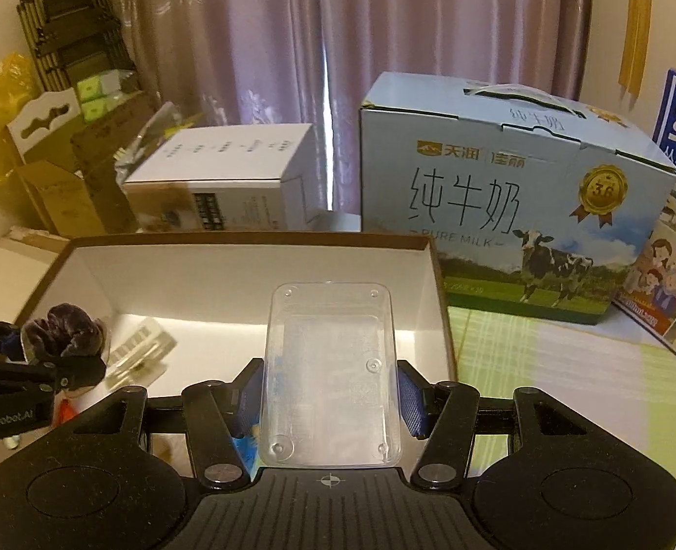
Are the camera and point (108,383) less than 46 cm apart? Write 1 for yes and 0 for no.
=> 1
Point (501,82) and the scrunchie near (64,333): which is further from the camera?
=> Point (501,82) is more distant.
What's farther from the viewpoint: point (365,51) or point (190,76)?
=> It's point (190,76).
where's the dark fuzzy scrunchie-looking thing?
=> it's on the black device at the left edge, by the side of the open box.
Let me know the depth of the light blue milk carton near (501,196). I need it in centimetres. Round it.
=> The depth is 26 cm.
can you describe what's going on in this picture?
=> a black gripper is holding an item above an open box with a few small things in it, on a table with a pale checked cloth. behind it are several cartons, including one with a cow on the front. closed purplish curtains hang in the background.
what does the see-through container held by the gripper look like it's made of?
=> clear plastic
